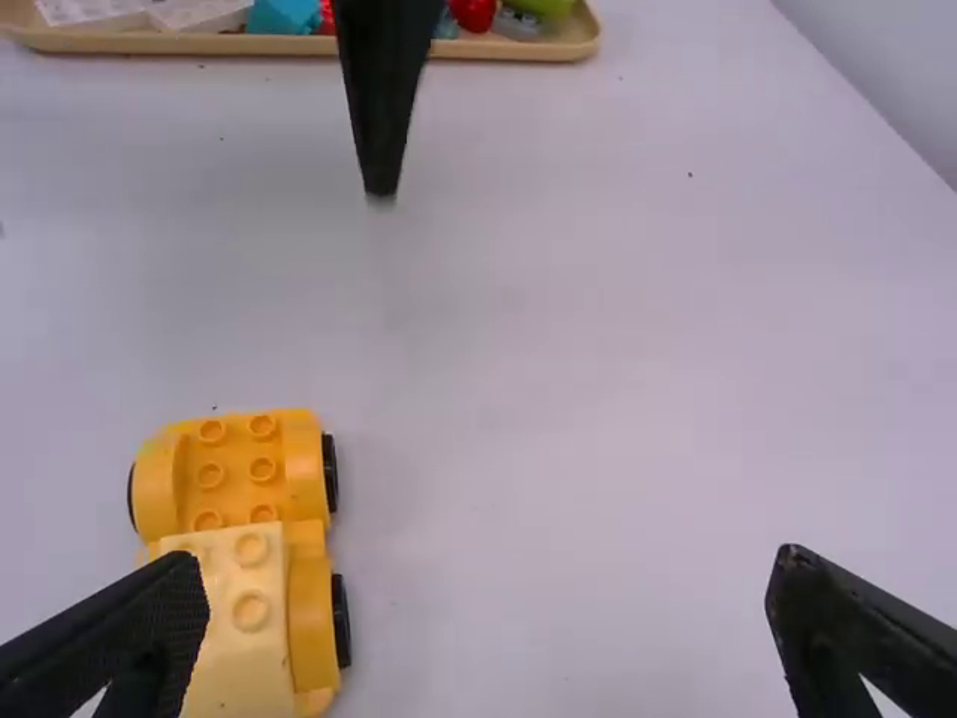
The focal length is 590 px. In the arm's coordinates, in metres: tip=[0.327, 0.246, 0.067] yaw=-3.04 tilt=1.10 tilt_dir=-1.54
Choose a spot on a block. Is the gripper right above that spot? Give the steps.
Block: pixel (234, 470)
Going straight down, the gripper lands at: (441, 684)
Gap right in the image ≈ -0.071 m
Gap up in the image ≈ 0.056 m
Image right, in the arm's axes = (cos(yaw), sin(yaw)) = (cos(-3.04), sin(-3.04)) = (-0.995, -0.101)
Image up, in the arm's axes = (-sin(yaw), cos(yaw)) = (0.101, -0.995)
Move = gap right · image right + gap up · image up = -0.071 · (-0.995, -0.101) + 0.056 · (0.101, -0.995) = (0.076, -0.049) m
New position = tip + move = (0.327, 0.246) + (0.076, -0.049) = (0.403, 0.197) m
Length of the move = √(0.076² + (-0.049)²) = 0.090 m
Lined up (within 0.02 m)? 0.090 ≥ 0.02, so no
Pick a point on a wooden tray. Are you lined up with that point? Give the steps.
Wooden tray: pixel (573, 41)
Going straight down, the gripper lands at: (441, 684)
Gap right in the image ≈ 0.075 m
Gap up in the image ≈ 0.402 m
Image right, in the arm's axes = (cos(yaw), sin(yaw)) = (cos(-3.04), sin(-3.04)) = (-0.995, -0.101)
Image up, in the arm's axes = (-sin(yaw), cos(yaw)) = (0.101, -0.995)
Move = gap right · image right + gap up · image up = 0.075 · (-0.995, -0.101) + 0.402 · (0.101, -0.995) = (-0.034, -0.408) m
New position = tip + move = (0.327, 0.246) + (-0.034, -0.408) = (0.293, -0.162) m
Length of the move = √((-0.034)² + (-0.408)²) = 0.409 m
Lined up (within 0.02 m)? 0.409 ≥ 0.02, so no
